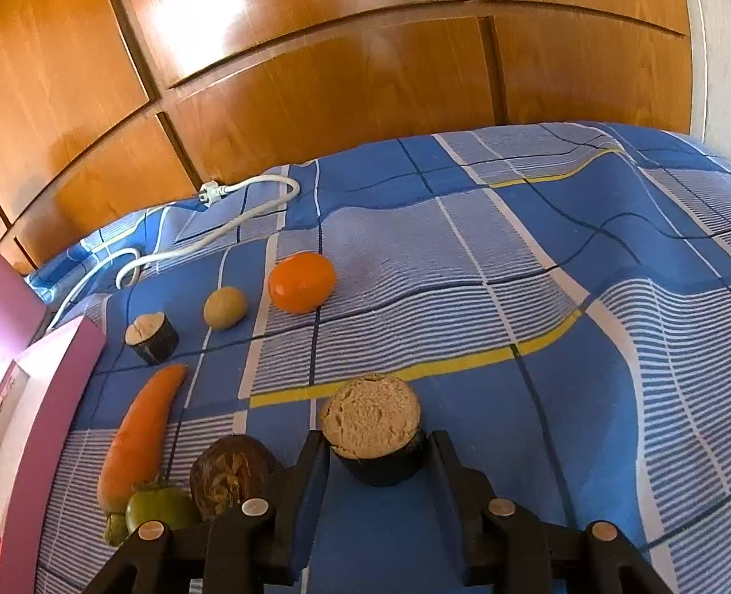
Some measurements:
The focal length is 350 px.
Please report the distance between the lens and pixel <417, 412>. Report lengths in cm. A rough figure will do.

11 cm or so.

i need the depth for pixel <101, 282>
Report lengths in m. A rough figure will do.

Maybe 0.34 m.

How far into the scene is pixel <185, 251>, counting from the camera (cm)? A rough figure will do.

Depth: 26 cm.

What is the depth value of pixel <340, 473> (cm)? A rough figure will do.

I'd say 12 cm.

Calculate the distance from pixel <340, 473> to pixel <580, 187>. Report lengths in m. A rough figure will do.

It comes to 0.26 m.

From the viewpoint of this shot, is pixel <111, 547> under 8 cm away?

no

